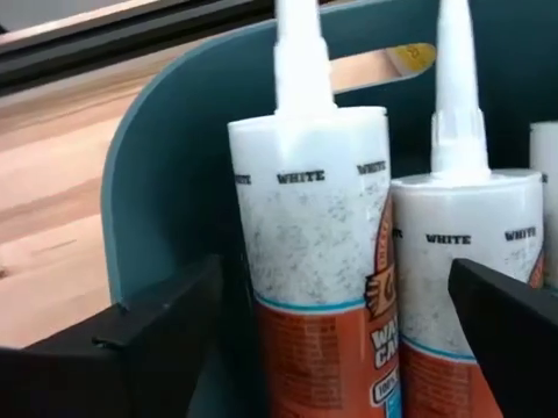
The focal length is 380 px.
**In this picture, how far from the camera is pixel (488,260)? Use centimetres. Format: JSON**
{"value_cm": 10.3}

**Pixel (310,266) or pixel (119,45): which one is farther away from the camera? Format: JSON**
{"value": "pixel (119,45)"}

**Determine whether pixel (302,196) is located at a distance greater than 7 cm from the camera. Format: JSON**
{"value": true}

